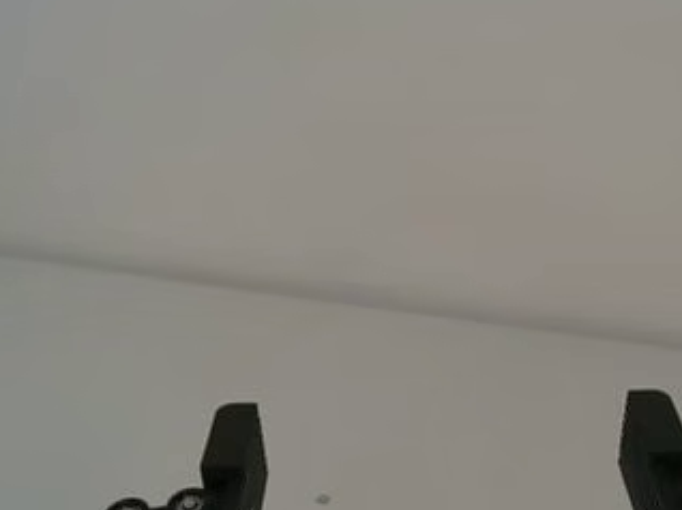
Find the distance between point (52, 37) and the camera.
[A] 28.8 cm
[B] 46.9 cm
B
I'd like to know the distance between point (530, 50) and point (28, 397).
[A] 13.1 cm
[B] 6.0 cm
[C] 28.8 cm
C
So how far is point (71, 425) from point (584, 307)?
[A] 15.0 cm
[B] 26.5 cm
B
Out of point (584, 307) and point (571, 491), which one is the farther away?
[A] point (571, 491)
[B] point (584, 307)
B
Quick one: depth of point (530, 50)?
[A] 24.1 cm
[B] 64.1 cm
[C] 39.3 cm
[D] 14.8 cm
C
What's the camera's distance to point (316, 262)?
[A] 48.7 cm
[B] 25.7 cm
A
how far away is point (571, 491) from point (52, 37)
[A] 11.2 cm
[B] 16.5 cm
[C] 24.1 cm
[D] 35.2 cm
D
